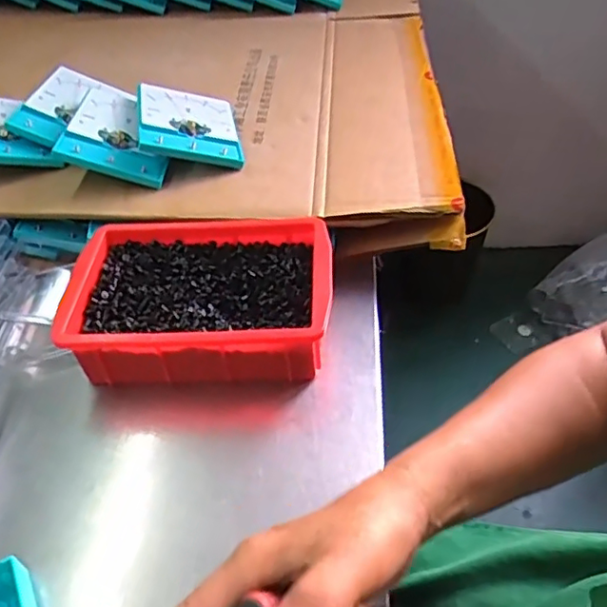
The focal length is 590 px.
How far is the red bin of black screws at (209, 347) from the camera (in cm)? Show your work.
Endpoints: (58, 303), (333, 300)
True span ≈ 22.7 cm
Span in pixels = sqrt((333 - 58)^2 + (303 - 300)^2) = 275 px
Distance = focal length * true span / span in pixels = 590 * 22.7 / 275 = 48.7 cm
